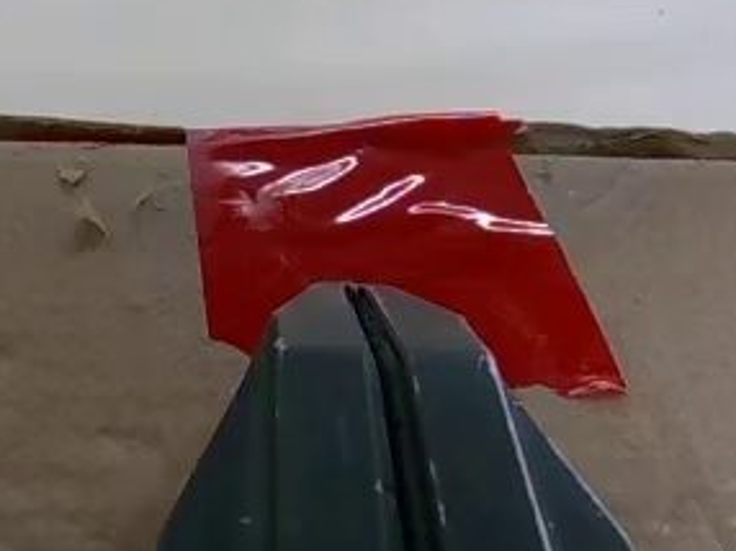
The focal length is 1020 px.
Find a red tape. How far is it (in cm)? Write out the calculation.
Position in the image: (389, 235)
Opposite edges: (199, 254), (562, 254)
Size in the image = 562 - 199 = 363 px
True size ~ 4.6 cm
Depth = focal length * true size / size in the image = 1020 * 4.6 / 363 = 12.9 cm
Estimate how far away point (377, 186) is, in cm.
13.7
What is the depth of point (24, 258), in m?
0.120
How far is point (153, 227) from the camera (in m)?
0.126
